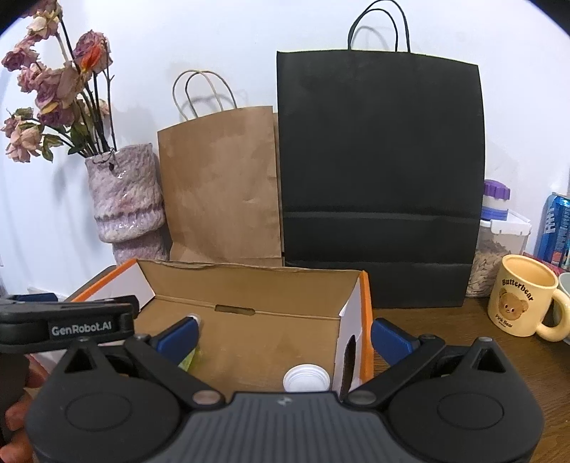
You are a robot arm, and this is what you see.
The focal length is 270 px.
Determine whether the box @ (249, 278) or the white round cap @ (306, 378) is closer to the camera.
The closer one is the white round cap.
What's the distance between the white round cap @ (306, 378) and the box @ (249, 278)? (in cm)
~15.0 cm
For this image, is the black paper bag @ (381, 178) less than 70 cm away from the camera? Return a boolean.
True
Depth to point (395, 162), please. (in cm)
Roughly 27.2 cm from the viewpoint.
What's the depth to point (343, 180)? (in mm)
Close to 293 mm.
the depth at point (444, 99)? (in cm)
Estimated at 22.5 cm.
